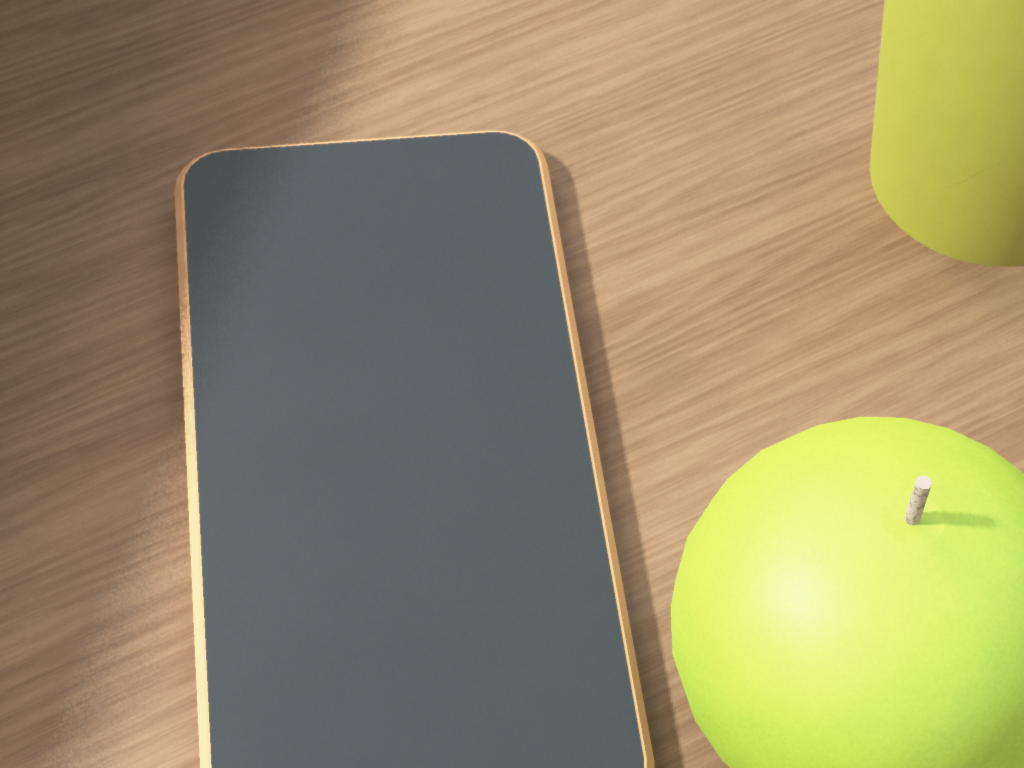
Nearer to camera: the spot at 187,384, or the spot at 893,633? spot at 893,633
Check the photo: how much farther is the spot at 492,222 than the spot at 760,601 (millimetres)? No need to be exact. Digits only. 106
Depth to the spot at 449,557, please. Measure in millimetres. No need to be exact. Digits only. 404
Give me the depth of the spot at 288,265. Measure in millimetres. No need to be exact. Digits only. 444
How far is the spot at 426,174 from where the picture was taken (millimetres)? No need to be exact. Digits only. 459
